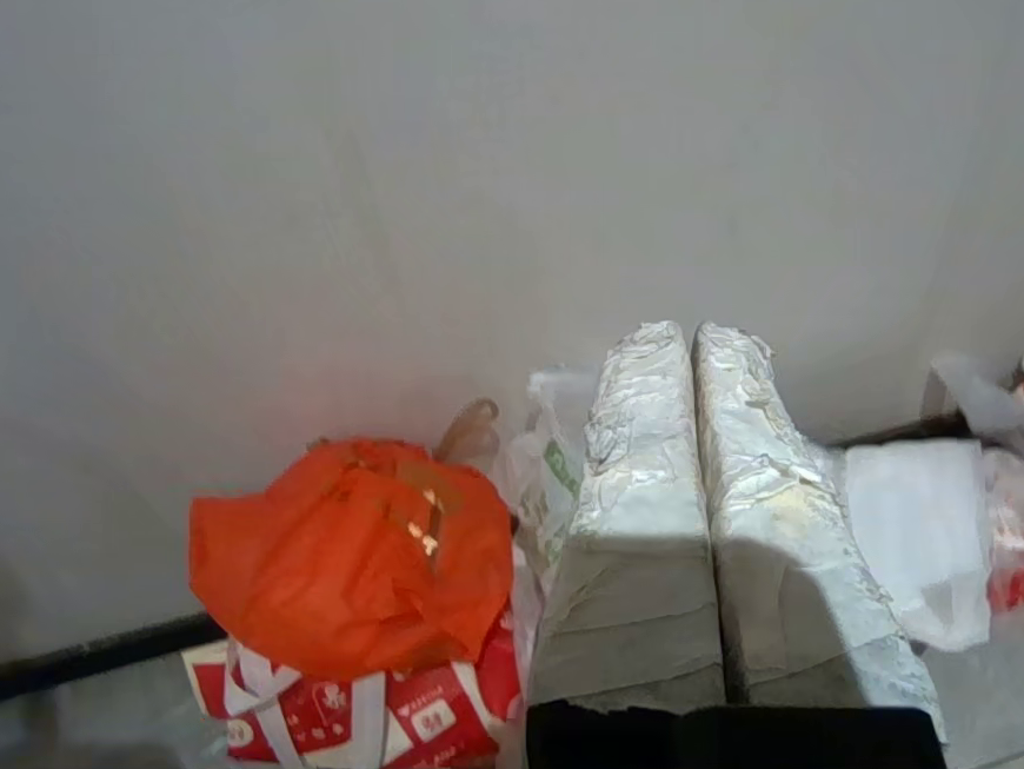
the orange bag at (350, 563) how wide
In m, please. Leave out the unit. 0.239
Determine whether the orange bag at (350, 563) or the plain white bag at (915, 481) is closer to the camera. orange bag
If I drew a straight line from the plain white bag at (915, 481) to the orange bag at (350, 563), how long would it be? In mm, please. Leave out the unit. 536
